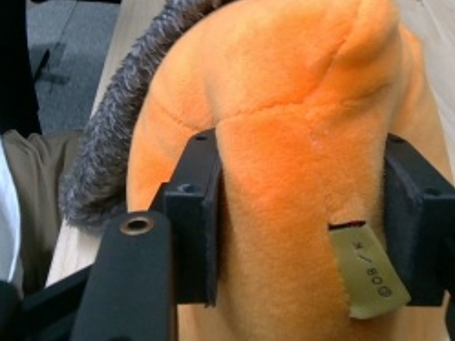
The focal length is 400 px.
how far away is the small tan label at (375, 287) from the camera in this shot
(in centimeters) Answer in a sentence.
In camera coordinates, the small tan label at (375, 287) has a depth of 7.3 centimeters.
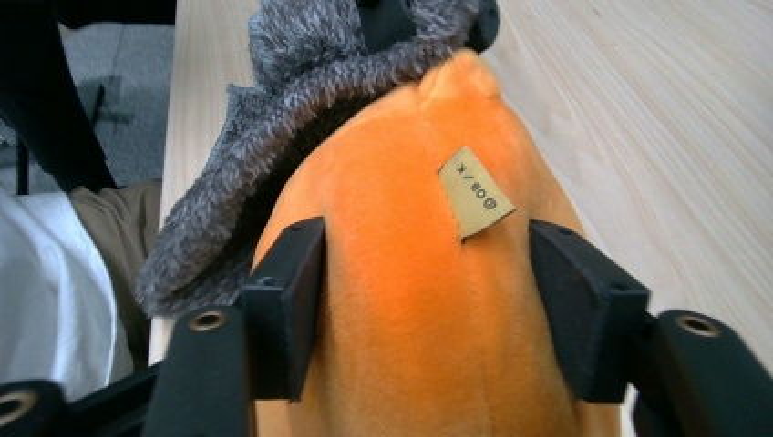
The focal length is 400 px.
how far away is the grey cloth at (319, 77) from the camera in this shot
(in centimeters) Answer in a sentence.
In camera coordinates, the grey cloth at (319, 77) has a depth of 13.0 centimeters.
